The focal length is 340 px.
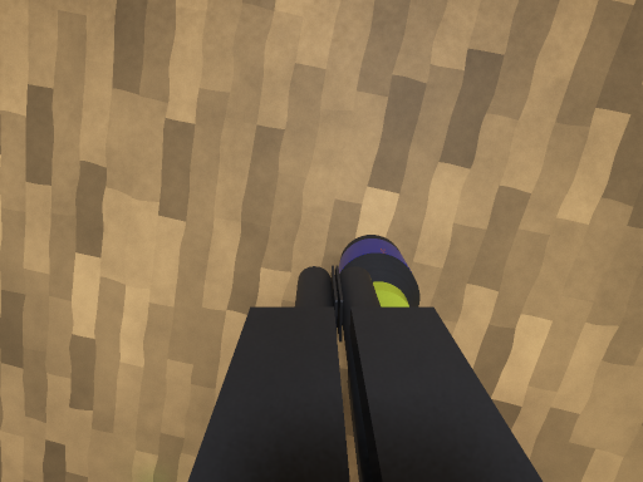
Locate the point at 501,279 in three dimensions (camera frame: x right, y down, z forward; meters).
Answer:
(0.131, 0.028, 0.244)

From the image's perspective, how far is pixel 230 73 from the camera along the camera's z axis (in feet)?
0.767

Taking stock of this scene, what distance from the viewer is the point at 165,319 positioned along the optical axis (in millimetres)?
277

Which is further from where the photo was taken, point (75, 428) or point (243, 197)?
point (75, 428)

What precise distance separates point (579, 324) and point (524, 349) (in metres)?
0.042

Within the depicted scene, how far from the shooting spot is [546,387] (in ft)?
0.842

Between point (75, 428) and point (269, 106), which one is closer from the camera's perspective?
point (269, 106)

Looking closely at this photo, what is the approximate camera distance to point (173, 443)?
301mm

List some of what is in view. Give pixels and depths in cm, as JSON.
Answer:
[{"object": "bottle", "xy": [383, 270], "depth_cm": 17.3}]

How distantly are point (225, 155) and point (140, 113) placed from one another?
0.069m

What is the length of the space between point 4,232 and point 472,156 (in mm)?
370

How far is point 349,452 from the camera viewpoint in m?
0.285

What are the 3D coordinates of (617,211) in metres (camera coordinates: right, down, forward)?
(0.200, -0.020, 0.227)

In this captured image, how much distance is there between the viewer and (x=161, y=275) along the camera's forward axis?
0.885 ft

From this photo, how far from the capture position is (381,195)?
0.788ft

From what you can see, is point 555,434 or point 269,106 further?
point 555,434

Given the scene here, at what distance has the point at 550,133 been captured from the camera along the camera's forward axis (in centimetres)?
22.2

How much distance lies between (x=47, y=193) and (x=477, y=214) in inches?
12.92
